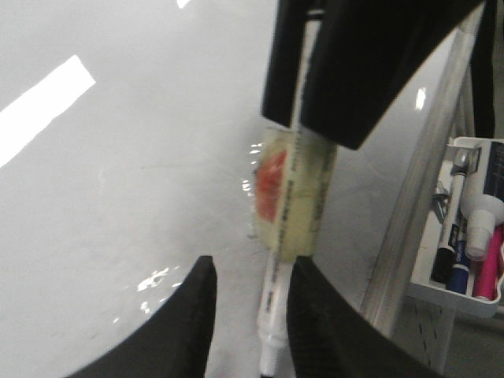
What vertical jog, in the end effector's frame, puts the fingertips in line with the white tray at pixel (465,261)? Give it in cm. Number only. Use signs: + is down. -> 13.4
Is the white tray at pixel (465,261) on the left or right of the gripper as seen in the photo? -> right
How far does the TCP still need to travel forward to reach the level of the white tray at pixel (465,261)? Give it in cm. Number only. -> 21.5
